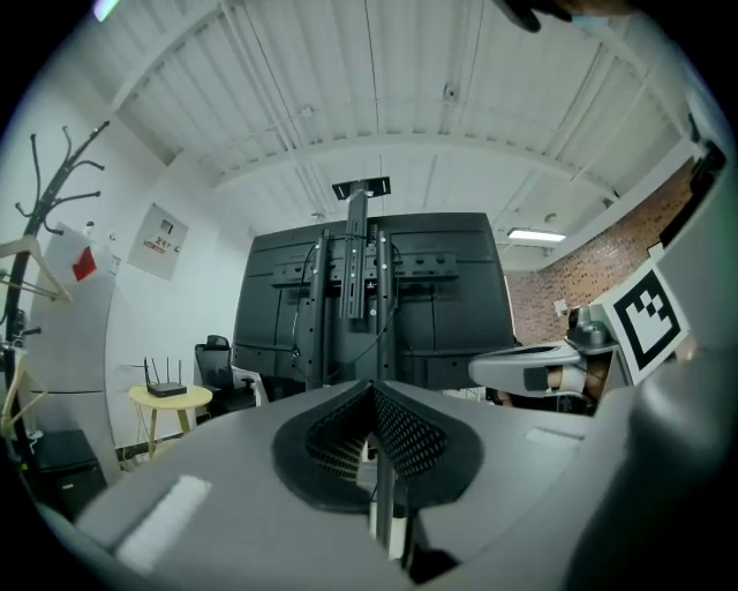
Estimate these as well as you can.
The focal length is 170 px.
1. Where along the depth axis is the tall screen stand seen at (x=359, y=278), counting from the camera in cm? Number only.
53.7
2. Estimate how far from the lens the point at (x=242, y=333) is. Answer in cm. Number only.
67.5
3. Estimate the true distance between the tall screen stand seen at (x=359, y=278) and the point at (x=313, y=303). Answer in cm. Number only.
15.8
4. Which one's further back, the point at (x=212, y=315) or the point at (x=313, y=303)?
point at (x=212, y=315)
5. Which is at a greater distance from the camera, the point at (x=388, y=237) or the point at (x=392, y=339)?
point at (x=388, y=237)
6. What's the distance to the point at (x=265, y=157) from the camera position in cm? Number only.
138.1
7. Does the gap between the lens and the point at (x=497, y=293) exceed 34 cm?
yes
